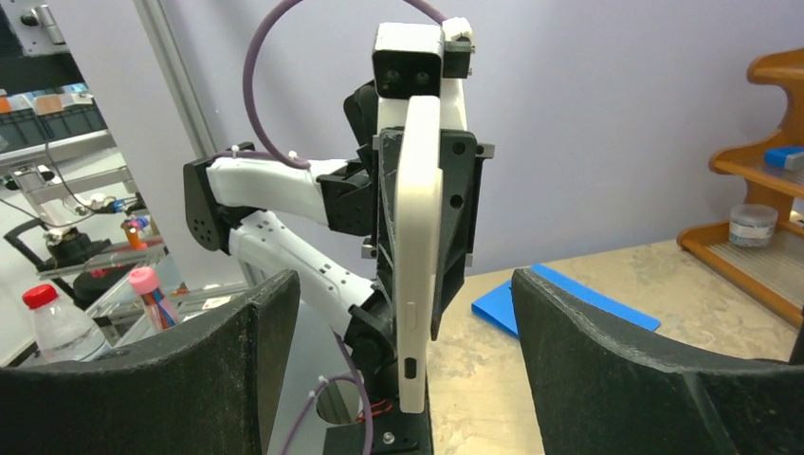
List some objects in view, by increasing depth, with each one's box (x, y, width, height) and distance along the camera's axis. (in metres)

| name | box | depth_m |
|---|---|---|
| clear bottle with red cap | [23, 284, 88, 79] | 0.520 |
| wooden shelf | [754, 65, 50, 17] | 0.565 |
| wooden shelf | [712, 155, 92, 44] | 0.605 |
| wooden shelf | [678, 222, 126, 105] | 0.620 |
| clear plastic container | [729, 204, 49, 43] | 0.659 |
| blue flat board | [472, 264, 188, 73] | 0.659 |

